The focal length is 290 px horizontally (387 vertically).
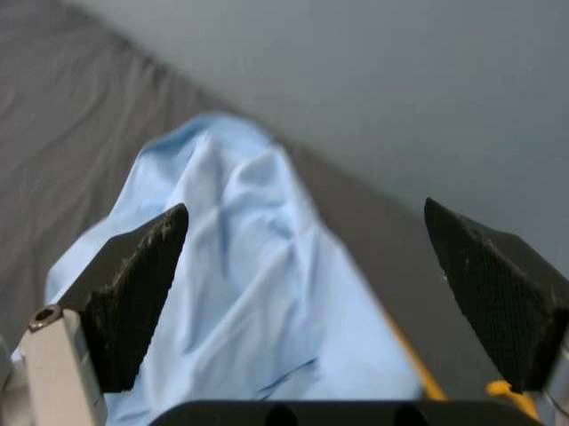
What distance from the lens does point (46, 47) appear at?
2.063ft

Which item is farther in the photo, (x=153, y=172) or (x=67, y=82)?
(x=67, y=82)

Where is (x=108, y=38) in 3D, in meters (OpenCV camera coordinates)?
(-0.408, -0.313, 0.676)

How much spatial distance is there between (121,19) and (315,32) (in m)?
0.579

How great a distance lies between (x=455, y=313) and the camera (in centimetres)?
38.8

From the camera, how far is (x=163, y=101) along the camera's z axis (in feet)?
1.884

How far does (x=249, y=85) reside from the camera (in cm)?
59.2

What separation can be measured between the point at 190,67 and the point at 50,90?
0.277 meters

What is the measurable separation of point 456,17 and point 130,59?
2.066 feet

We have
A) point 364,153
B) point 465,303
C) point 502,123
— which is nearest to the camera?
point 465,303

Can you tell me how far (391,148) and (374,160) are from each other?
0.035m

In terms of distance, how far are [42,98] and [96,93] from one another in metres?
0.096

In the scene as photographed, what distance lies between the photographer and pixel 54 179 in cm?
45.6

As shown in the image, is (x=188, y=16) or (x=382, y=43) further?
(x=188, y=16)

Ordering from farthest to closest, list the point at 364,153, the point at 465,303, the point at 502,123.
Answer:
the point at 364,153
the point at 502,123
the point at 465,303

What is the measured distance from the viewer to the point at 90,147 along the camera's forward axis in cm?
49.3

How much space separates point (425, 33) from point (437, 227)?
1.097 ft

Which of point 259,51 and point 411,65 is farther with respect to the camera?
point 259,51

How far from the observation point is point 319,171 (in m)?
0.506

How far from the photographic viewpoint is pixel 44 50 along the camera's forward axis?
24.54 inches

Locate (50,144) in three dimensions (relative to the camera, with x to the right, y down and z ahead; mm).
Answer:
(-400, -92, 494)

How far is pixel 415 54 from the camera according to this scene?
383 millimetres

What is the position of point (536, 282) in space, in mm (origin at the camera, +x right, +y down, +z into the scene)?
(66, 13, 74)
